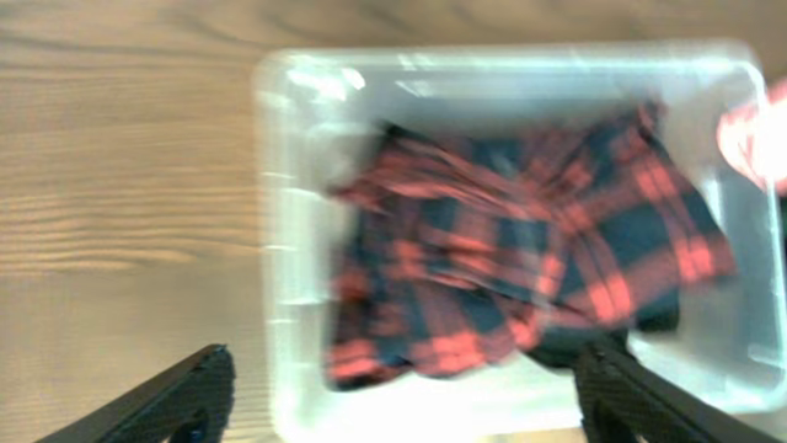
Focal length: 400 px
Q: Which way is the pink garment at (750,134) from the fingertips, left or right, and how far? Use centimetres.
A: Right 28.3 cm.
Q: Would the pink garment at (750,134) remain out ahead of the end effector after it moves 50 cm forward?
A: No.
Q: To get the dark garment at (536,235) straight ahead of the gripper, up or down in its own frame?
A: Down.
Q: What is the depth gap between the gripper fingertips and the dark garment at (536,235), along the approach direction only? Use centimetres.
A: ~20.1 cm.
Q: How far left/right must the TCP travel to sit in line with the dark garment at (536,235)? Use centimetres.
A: Right 10.8 cm.
